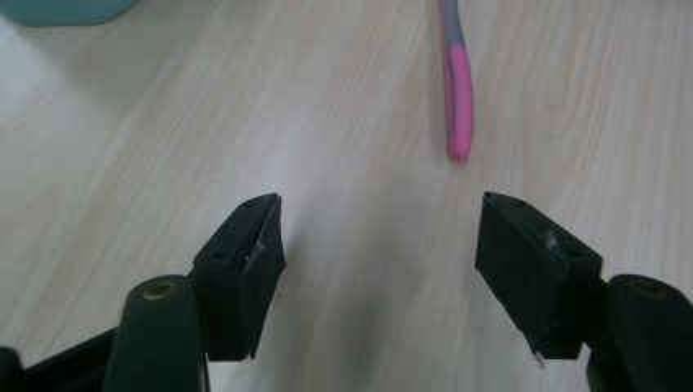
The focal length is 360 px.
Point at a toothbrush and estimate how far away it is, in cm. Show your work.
Pixel: (455, 61)
Opposite edges: (445, 80), (471, 78)
Size in pixels = sqrt((471 - 445)^2 + (80 - 78)^2) = 26 px
Physical size: about 1.0 cm
Depth = focal length * physical size / size in pixels = 360 * 1.0 / 26 = 13.8 cm
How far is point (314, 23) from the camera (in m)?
0.158
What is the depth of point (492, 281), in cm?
9.3
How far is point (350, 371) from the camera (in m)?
0.117
